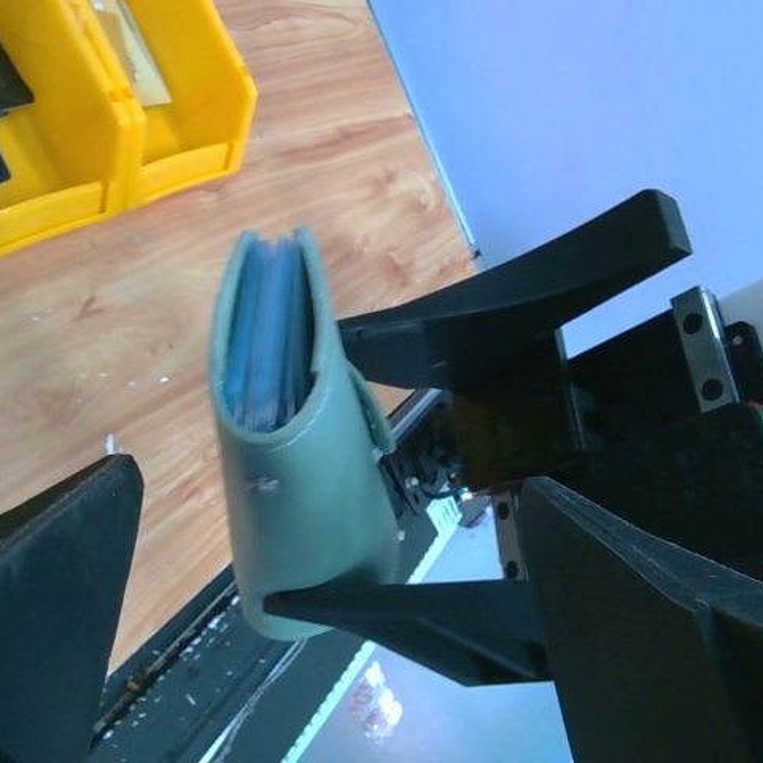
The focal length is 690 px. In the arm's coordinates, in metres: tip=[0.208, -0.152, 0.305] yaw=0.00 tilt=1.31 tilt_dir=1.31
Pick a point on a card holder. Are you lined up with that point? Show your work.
Card holder: pixel (307, 496)
Going straight down, the gripper lands at: (299, 478)
Gap right in the picture ≈ 0.007 m
Gap up in the picture ≈ -0.003 m
Picture right, in the arm's axes = (cos(yaw), sin(yaw)) = (cos(0.00), sin(0.00)) = (1.000, 0.000)
Picture up, in the arm's axes = (-sin(yaw), cos(yaw)) = (0.000, 1.000)
Move = gap right · picture right + gap up · picture up = 0.007 · (1.000, 0.000) + (-0.003) · (0.000, 1.000) = (0.007, -0.003) m
Target = tip + move = (0.208, -0.152) + (0.007, -0.003) = (0.215, -0.155) m
Distance to move = √(0.007² + (-0.003)²) = 0.008 m
Lined up (within 0.02 m)? 0.008 < 0.02, so yes
